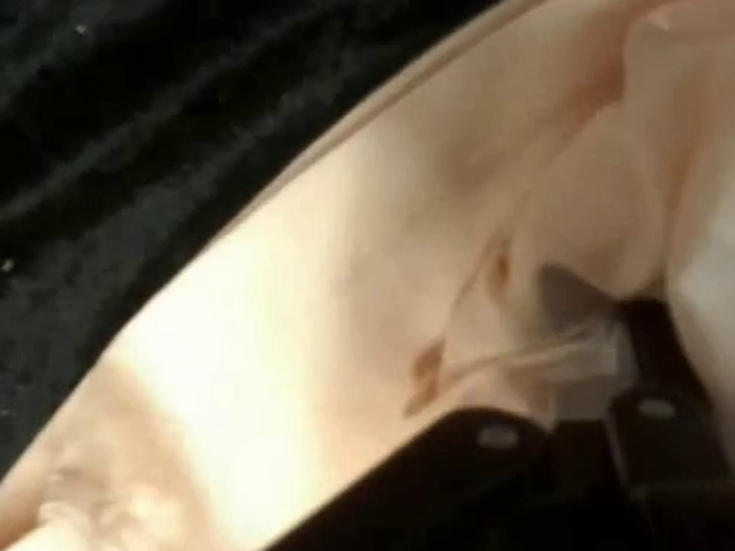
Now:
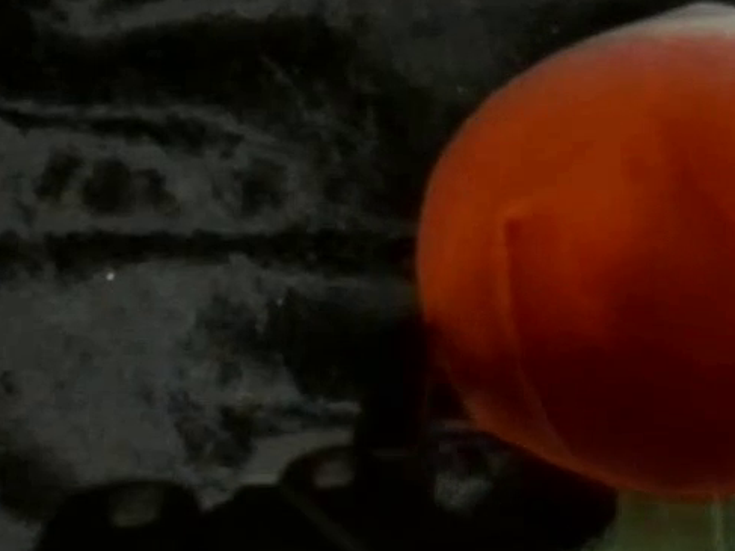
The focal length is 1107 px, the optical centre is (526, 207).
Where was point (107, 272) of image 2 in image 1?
out of view
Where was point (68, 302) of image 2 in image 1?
out of view
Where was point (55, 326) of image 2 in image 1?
out of view
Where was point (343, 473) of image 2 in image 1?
on the gripper
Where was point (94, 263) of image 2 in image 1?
out of view
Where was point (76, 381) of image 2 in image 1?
out of view
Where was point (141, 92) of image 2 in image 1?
out of view
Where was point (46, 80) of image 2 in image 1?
out of view
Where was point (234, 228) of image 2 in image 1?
out of view
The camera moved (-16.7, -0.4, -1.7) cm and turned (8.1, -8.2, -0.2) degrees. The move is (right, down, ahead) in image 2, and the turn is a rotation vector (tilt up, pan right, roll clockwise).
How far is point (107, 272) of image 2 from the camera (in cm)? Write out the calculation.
In image 1: out of view, so can't triangulate
Depth by eye: about 21.1 cm
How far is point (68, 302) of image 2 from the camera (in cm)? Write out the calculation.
In image 1: out of view, so can't triangulate
Depth by eye: about 21.4 cm
